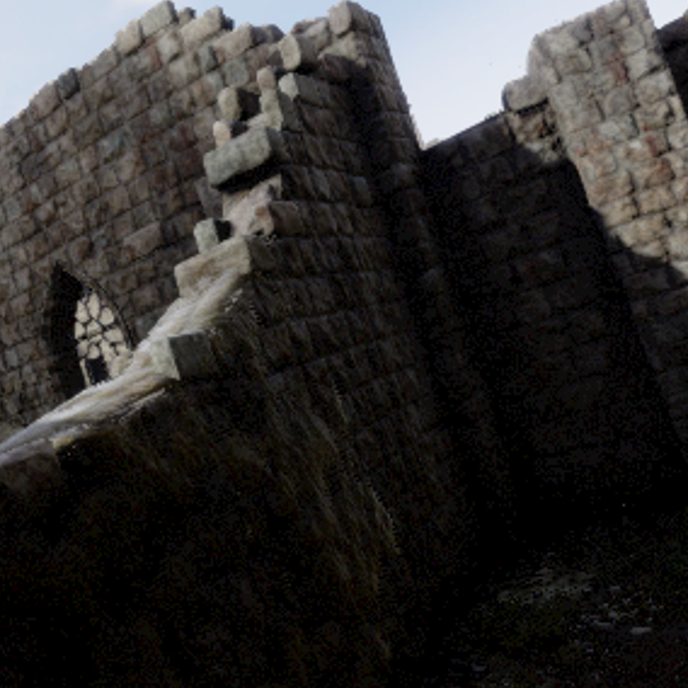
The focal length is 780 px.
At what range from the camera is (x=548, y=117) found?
11.4 m

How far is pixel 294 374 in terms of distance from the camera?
23.4ft

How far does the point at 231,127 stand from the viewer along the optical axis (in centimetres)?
860

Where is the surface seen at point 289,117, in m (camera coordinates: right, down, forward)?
(-0.66, -2.44, 8.68)

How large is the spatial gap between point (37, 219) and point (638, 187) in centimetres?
942

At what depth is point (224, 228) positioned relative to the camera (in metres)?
7.79

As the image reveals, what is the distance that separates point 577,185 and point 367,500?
6.00 metres

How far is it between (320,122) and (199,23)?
3.51 m

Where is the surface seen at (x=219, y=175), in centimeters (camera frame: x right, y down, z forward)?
(-137, -177, 827)

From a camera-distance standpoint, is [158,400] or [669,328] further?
[669,328]

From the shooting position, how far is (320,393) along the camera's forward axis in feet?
24.4

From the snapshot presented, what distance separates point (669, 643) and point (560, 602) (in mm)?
1598

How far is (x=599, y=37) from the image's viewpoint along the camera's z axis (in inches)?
428

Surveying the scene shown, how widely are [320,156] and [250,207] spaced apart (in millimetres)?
1700

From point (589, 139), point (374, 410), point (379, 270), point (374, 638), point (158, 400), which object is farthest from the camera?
point (589, 139)

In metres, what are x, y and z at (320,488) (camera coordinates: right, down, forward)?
(-0.24, 1.29, 6.84)

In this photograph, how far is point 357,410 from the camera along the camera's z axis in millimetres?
8122

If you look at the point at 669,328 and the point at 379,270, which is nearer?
the point at 379,270

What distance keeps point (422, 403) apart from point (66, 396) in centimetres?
708

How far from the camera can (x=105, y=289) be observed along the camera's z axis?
12.8 meters

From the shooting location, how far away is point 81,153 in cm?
1271

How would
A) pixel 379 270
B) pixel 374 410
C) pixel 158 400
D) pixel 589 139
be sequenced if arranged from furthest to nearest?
pixel 589 139 > pixel 379 270 > pixel 374 410 > pixel 158 400
